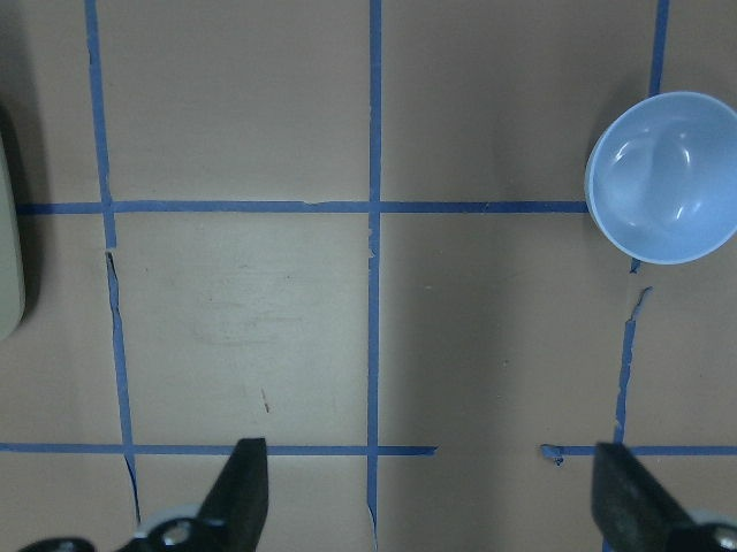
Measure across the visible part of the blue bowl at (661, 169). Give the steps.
Actual span ≈ 13.3 cm
Edge pixels: (660, 94), (660, 263)
Apparent span = 263 - 94 = 169 px
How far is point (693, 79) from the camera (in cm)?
46.0
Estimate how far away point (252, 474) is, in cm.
13.1
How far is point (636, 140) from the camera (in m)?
0.462
